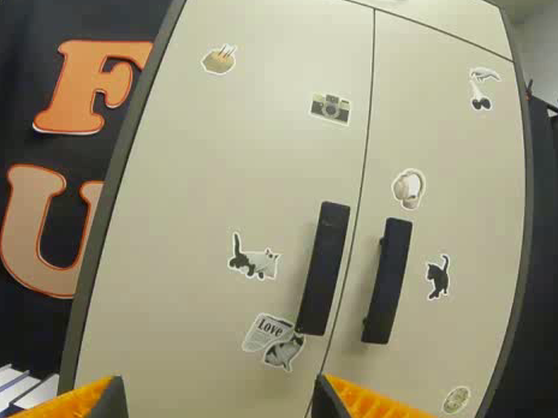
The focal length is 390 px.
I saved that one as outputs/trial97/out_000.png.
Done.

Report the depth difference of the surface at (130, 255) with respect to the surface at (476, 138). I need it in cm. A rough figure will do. roughly -10 centimeters
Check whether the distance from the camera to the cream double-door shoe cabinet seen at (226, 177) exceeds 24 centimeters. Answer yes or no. yes
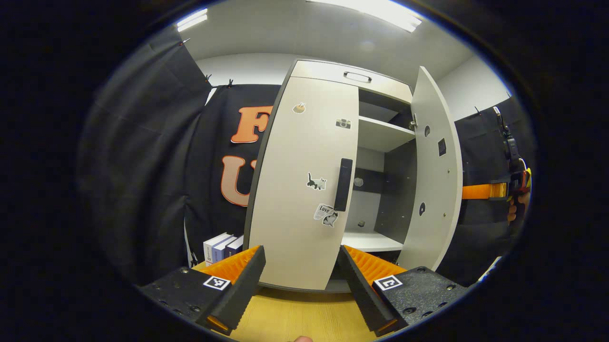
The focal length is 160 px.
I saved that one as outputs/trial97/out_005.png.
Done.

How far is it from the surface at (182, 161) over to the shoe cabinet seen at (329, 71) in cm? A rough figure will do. roughly 96 centimeters
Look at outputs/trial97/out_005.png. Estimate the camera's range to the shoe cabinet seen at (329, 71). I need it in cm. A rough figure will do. roughly 48 centimeters
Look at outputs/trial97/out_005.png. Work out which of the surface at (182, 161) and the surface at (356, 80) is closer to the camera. the surface at (356, 80)
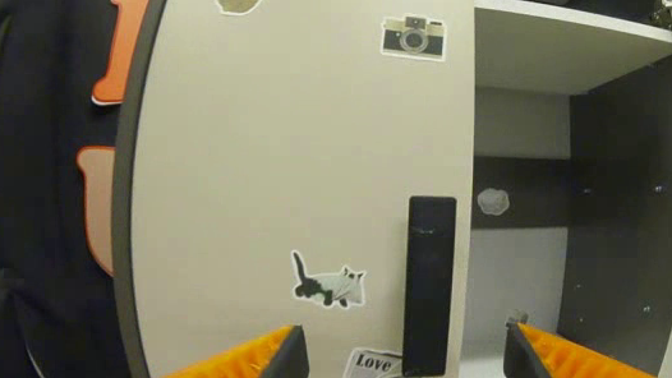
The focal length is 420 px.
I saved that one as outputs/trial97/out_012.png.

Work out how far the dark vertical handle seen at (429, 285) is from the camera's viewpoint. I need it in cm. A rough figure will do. roughly 25 centimeters
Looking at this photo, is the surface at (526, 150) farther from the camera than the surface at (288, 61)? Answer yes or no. yes
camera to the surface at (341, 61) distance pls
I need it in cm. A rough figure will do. roughly 29 centimeters
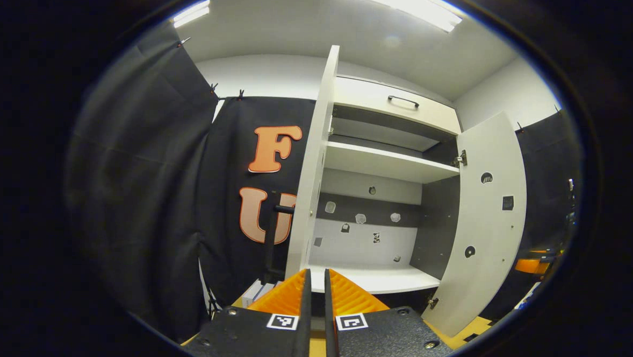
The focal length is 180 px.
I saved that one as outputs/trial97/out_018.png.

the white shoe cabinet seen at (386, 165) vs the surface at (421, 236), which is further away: the surface at (421, 236)
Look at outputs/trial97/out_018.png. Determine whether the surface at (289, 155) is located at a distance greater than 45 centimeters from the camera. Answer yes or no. yes
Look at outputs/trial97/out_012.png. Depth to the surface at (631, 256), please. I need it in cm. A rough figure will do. roughly 40 centimeters
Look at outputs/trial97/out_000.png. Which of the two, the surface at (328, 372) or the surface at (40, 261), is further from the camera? the surface at (40, 261)
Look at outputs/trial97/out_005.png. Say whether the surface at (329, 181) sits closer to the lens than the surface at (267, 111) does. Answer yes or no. yes
